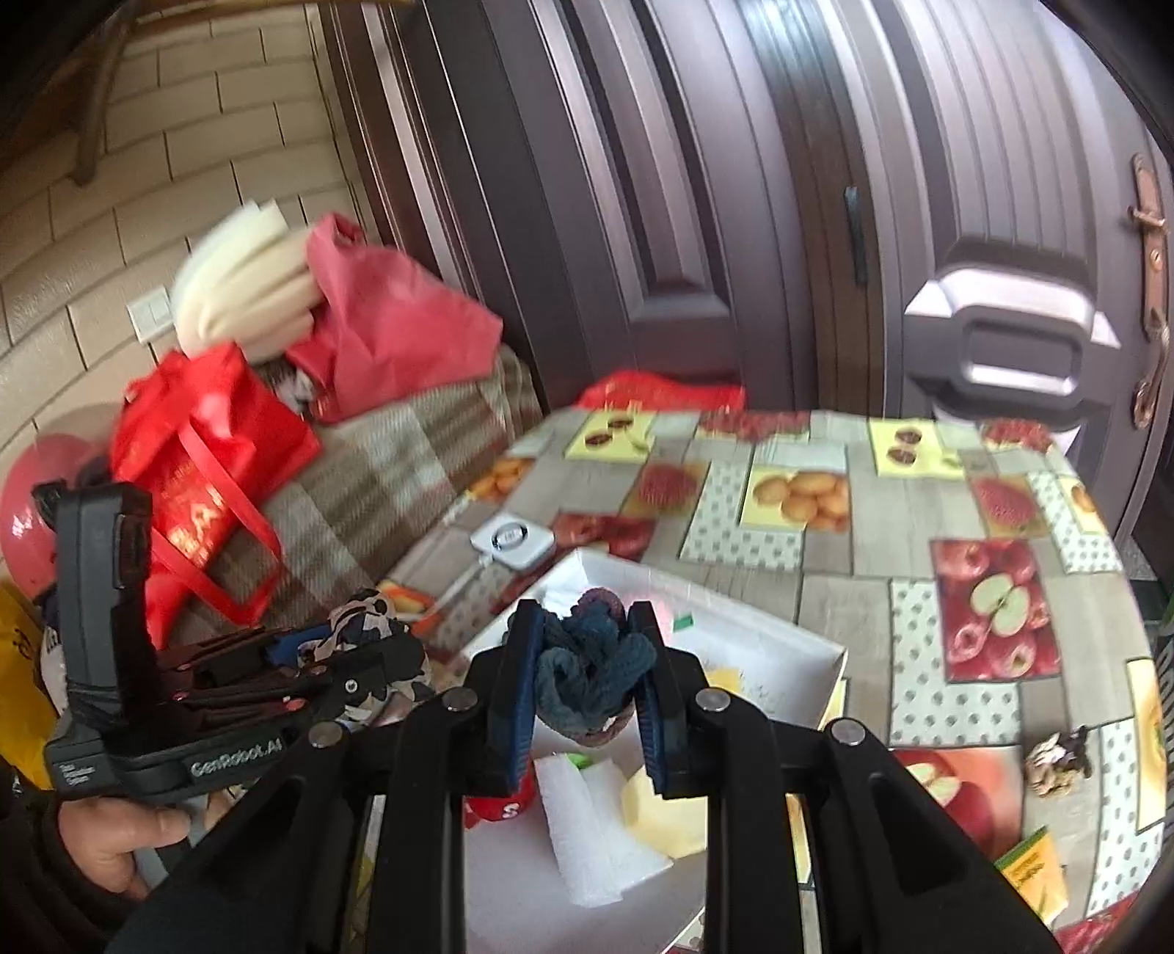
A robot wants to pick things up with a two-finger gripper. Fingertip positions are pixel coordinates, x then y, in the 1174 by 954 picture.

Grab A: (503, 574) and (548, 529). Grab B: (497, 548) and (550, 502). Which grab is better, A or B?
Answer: A

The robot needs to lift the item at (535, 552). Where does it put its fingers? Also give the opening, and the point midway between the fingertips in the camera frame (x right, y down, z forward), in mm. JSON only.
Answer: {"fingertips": [[494, 576], [548, 524]], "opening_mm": 90, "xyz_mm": [-65, 59, 490]}

